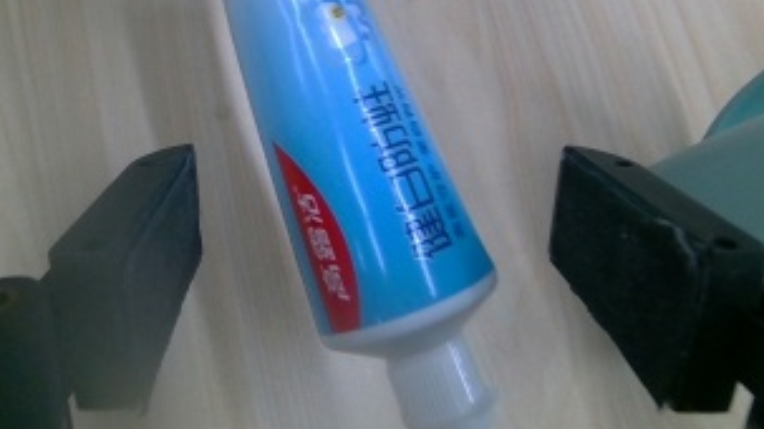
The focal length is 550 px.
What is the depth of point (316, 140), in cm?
9.6
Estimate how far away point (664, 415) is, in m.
0.204
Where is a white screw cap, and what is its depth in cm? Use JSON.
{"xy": [450, 392], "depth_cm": 9.2}
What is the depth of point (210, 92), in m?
0.203
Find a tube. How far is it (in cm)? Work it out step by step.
Position in the image: (361, 160)
Endpoints: (269, 166), (419, 116)
Span in pixels = sqrt((419 - 269)^2 + (166 - 116)^2) = 158 px
True span ≈ 2.9 cm
Distance = focal length * true span / span in pixels = 550 * 2.9 / 158 = 10.1 cm
